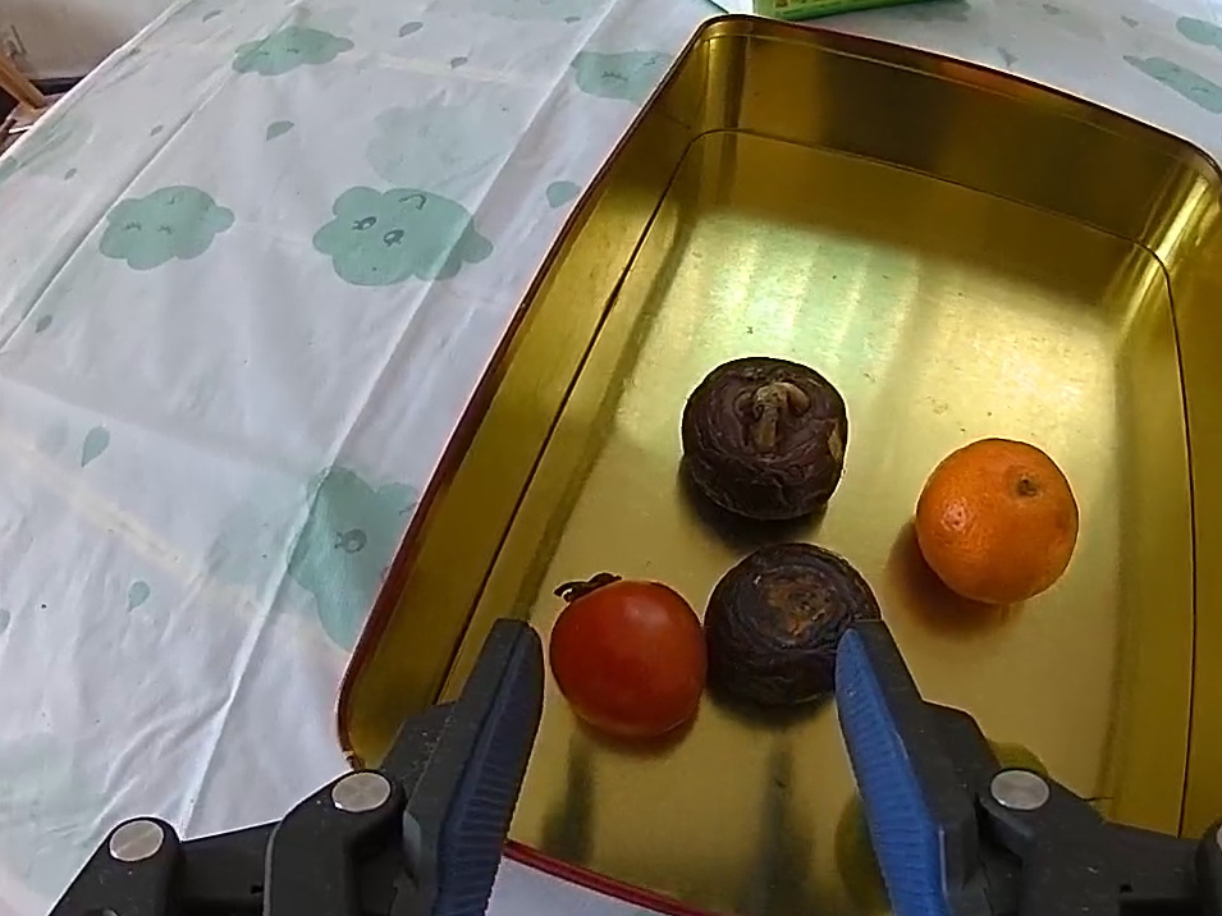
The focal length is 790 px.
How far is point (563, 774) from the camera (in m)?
0.155
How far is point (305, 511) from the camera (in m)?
0.186
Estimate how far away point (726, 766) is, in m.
0.157
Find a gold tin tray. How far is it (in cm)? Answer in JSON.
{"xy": [989, 252], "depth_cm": 24.1}
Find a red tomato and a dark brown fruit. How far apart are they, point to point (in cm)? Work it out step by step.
Red tomato: pixel (627, 640), depth ≈ 14.6 cm
Dark brown fruit: pixel (761, 426), depth ≈ 17.3 cm
Offset across the image ≈ 4.9 cm
Depth offset = 17.3 - 14.6 = 2.7 cm
Straight-line distance = √(offset across the image² + depth offset²) = √(4.9² + 2.7²) = 5.6 cm
